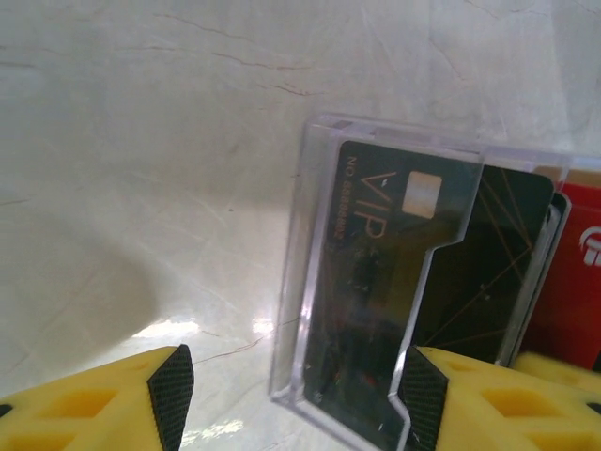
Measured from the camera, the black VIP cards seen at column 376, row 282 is 11 centimetres away.
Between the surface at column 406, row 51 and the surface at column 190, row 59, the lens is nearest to the surface at column 190, row 59.
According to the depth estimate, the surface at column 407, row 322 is 10 centimetres from the camera.
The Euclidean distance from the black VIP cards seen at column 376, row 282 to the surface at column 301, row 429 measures 9 centimetres.
